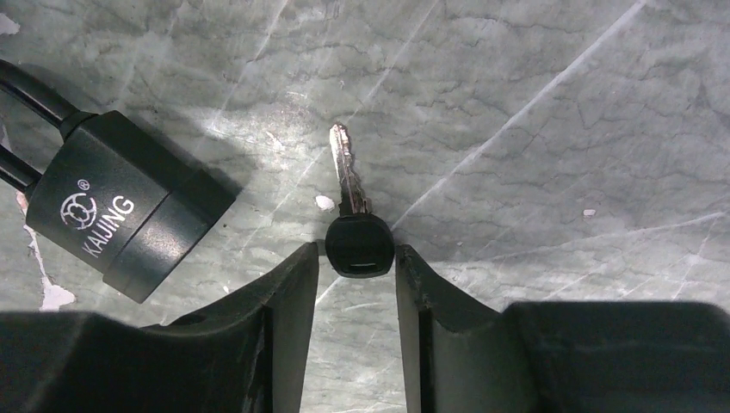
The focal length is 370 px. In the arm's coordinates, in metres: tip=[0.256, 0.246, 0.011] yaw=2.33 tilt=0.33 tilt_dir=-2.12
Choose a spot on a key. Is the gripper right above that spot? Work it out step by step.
Key: pixel (358, 240)
Going straight down, the gripper lands at: (357, 251)
Gap right in the image ≈ 0.001 m
Gap up in the image ≈ 0.007 m
Image right, in the arm's axes = (cos(yaw), sin(yaw)) = (cos(2.33), sin(2.33)) = (-0.688, 0.725)
Image up, in the arm's axes = (-sin(yaw), cos(yaw)) = (-0.725, -0.688)
Move = gap right · image right + gap up · image up = 0.001 · (-0.688, 0.725) + 0.007 · (-0.725, -0.688) = (-0.006, -0.004) m
New position = tip + move = (0.256, 0.246) + (-0.006, -0.004) = (0.250, 0.242) m
Length of the move = √((-0.006)² + (-0.004)²) = 0.007 m
Lined up (within 0.02 m)? 0.007 < 0.02, so yes
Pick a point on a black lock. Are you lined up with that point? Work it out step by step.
Black lock: pixel (125, 206)
Going straight down, the gripper lands at: (357, 251)
Gap right in the image ≈ -0.069 m
Gap up in the image ≈ 0.034 m
Image right, in the arm's axes = (cos(yaw), sin(yaw)) = (cos(2.33), sin(2.33)) = (-0.688, 0.725)
Image up, in the arm's axes = (-sin(yaw), cos(yaw)) = (-0.725, -0.688)
Move = gap right · image right + gap up · image up = -0.069 · (-0.688, 0.725) + 0.034 · (-0.725, -0.688) = (0.023, -0.073) m
New position = tip + move = (0.256, 0.246) + (0.023, -0.073) = (0.279, 0.173) m
Length of the move = √(0.023² + (-0.073)²) = 0.077 m
Lined up (within 0.02 m)? 0.077 ≥ 0.02, so no
